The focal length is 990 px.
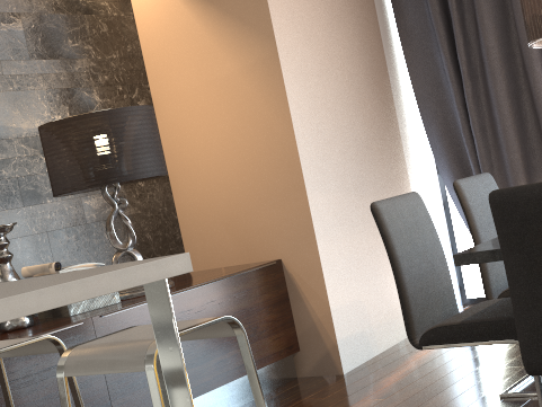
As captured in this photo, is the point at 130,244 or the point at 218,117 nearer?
the point at 130,244

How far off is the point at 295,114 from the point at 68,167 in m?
1.28

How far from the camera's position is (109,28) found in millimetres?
5801

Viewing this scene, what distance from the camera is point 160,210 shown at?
5.89 m

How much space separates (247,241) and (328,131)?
79 cm

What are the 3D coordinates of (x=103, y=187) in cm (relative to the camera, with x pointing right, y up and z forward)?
(-86, 8, 515)

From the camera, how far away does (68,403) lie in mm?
2492

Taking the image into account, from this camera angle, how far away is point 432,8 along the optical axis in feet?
21.4

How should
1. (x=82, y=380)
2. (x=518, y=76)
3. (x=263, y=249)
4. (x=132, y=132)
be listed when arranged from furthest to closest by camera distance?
(x=518, y=76)
(x=263, y=249)
(x=132, y=132)
(x=82, y=380)

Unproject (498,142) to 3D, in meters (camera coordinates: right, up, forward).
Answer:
(1.47, 0.39, 6.38)

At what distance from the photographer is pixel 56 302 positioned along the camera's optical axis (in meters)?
1.85

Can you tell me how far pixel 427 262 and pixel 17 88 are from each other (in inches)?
98.4

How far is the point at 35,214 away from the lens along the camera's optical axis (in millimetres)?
5169

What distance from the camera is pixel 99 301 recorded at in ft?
15.8

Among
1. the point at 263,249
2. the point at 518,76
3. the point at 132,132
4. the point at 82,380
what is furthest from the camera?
the point at 518,76

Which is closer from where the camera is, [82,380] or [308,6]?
[82,380]

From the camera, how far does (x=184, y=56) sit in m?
5.79

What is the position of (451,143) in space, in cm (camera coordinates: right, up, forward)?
(123, 40, 670)

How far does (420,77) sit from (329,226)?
5.49 feet

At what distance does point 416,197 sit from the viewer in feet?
12.9

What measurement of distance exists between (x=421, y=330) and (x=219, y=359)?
1.62 meters

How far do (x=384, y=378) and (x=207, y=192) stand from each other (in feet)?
5.06
